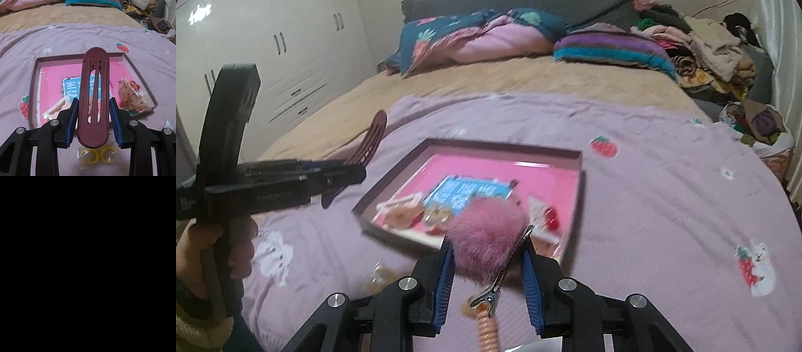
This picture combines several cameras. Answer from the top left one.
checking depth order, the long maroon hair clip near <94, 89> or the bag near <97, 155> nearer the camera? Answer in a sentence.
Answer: It looks like the long maroon hair clip is nearer.
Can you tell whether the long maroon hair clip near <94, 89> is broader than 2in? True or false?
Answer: False.
